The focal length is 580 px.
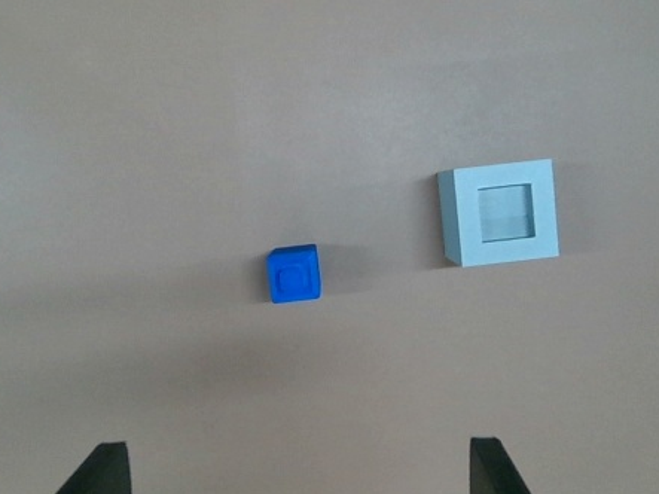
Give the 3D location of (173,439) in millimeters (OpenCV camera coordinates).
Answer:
(-168, 208, 622)

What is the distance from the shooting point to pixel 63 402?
0.618m

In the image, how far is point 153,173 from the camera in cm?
59.6

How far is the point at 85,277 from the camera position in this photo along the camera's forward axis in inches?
23.85

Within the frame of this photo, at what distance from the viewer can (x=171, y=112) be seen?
591 millimetres

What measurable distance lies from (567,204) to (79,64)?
527 millimetres

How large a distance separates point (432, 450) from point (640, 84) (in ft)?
1.471

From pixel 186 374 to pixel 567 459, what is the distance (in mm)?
425

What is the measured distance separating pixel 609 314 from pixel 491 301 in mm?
129

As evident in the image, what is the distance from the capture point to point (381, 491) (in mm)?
628

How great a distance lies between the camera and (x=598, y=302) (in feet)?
1.998

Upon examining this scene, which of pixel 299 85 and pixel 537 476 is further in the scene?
pixel 537 476

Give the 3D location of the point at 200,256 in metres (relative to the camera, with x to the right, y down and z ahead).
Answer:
(-0.135, 0.010, 0.604)

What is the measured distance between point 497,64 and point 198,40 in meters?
0.309

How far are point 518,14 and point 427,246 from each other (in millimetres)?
258

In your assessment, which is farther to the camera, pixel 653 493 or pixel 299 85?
pixel 653 493

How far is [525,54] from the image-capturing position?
0.586 meters

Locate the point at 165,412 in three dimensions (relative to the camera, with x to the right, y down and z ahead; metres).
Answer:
(-0.175, 0.178, 0.619)

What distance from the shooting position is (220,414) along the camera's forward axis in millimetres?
619

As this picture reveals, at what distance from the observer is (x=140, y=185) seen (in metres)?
0.597
